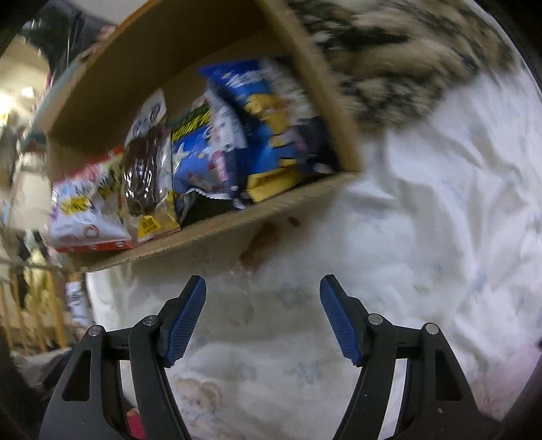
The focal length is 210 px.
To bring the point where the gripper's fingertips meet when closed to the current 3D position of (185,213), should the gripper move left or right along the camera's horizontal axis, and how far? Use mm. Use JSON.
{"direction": "left", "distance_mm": 67}

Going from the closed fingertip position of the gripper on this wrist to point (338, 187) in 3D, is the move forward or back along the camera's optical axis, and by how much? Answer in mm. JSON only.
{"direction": "back", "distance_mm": 48}

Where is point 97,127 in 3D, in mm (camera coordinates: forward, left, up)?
(192, 225, 133)

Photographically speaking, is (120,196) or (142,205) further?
(120,196)

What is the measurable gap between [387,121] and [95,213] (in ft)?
0.85

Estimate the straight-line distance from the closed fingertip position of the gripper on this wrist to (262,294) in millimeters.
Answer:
44

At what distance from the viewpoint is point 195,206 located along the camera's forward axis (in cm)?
17.5

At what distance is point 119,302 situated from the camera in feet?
0.78

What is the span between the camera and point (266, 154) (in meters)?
0.12

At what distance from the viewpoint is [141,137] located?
166mm

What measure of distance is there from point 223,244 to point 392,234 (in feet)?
0.47

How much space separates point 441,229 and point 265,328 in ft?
0.53

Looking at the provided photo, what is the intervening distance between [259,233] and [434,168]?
0.16m

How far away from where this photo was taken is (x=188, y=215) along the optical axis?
178mm

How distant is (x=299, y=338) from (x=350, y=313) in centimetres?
9.1

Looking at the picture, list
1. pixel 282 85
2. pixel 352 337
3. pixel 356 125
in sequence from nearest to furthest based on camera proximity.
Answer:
pixel 352 337 < pixel 282 85 < pixel 356 125

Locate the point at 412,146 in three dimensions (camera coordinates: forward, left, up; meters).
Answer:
(0.129, -0.122, 0.065)

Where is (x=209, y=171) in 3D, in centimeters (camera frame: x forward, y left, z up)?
(14.1, 3.8, 3.8)

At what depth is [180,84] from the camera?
181 millimetres

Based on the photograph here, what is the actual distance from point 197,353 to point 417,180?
25.4 cm

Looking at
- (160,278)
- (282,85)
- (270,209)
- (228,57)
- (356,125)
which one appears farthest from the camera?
(160,278)

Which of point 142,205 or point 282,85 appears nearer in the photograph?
point 282,85

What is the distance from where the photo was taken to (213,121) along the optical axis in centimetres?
12.1

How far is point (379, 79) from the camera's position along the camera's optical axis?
0.361ft

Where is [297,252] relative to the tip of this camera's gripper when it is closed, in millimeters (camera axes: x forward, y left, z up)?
(32, -26, 15)

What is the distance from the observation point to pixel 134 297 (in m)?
0.22
